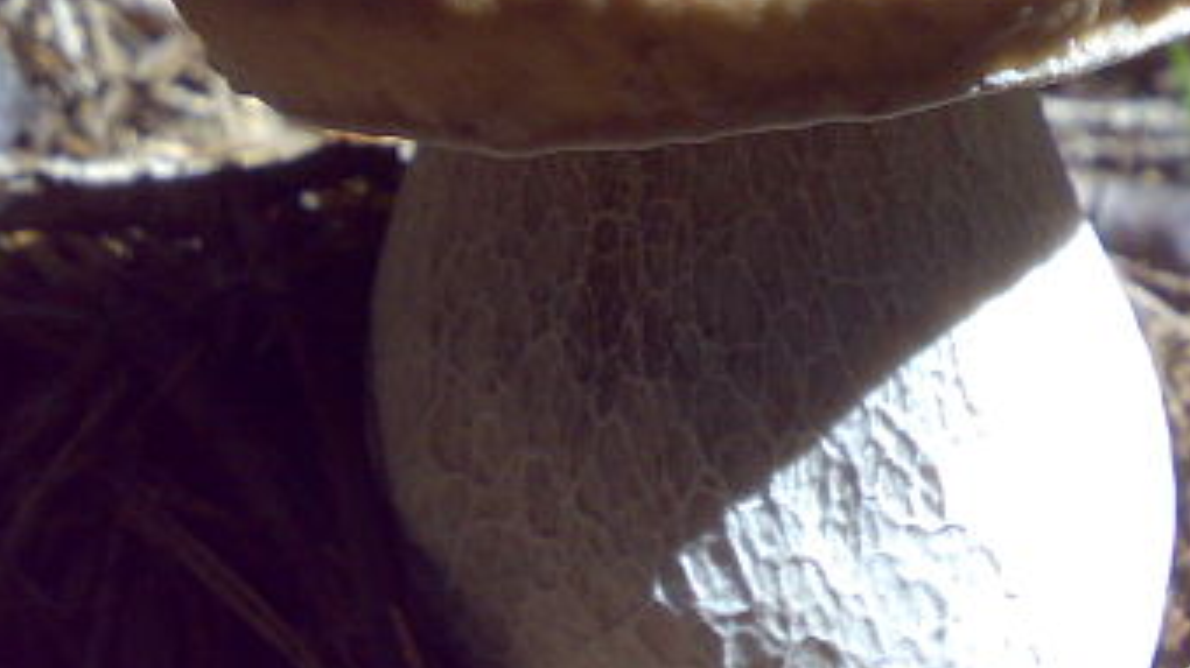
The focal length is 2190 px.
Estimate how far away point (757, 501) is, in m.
0.196
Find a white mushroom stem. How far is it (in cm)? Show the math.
Pixel: (789, 466)
Edges: (390, 243), (1146, 662)
Span in pixels = √((1146 - 390)² + (662 - 243)²) = 864 px
Physical span ≈ 7.9 cm
Depth = focal length × physical span / span in pixels = 2190 × 7.9 / 864 = 20.0 cm
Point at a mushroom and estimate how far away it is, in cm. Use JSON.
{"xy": [747, 47], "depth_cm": 16.4}
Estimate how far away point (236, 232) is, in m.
0.247
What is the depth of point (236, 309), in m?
0.240
